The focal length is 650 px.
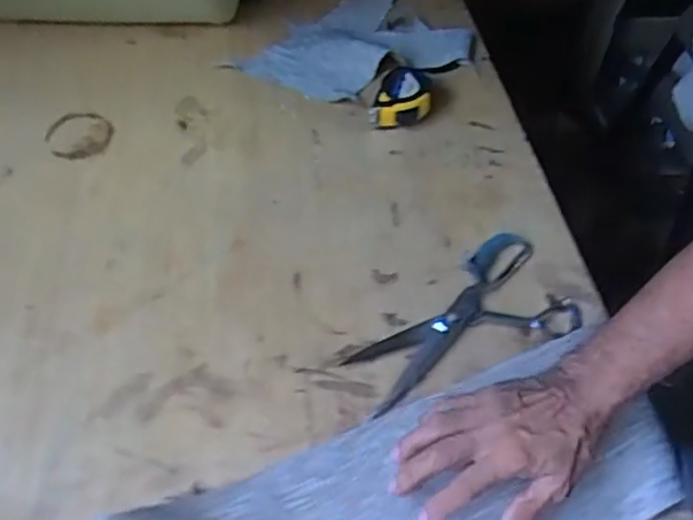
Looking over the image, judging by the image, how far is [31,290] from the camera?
0.65m

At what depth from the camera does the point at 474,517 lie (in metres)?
0.53

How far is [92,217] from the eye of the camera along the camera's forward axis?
0.71 m

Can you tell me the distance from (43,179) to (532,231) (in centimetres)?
54.7

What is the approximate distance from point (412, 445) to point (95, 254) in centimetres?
38.3

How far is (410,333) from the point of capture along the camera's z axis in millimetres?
624

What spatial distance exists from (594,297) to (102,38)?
696 mm

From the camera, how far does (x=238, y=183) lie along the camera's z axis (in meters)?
0.75

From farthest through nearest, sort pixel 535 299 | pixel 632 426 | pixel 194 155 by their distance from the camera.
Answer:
pixel 194 155, pixel 535 299, pixel 632 426

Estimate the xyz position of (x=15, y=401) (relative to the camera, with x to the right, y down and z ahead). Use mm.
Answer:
(-283, 120, 582)

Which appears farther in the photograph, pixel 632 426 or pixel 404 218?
pixel 404 218

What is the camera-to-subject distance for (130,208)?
0.72 m

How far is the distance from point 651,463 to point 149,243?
52.5 centimetres

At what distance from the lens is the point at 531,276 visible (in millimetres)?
671

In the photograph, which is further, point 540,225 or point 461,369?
point 540,225

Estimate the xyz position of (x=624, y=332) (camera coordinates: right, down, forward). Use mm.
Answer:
(212, 55, 485)

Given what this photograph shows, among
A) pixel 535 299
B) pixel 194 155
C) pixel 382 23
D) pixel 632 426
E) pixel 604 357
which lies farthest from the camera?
pixel 382 23

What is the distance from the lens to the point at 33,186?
0.73m

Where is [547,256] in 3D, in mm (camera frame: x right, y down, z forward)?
(218, -4, 689)

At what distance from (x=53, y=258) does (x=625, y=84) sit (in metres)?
1.90

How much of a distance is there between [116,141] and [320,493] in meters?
0.48

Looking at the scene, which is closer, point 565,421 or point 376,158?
point 565,421

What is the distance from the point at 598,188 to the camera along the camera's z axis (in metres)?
1.85
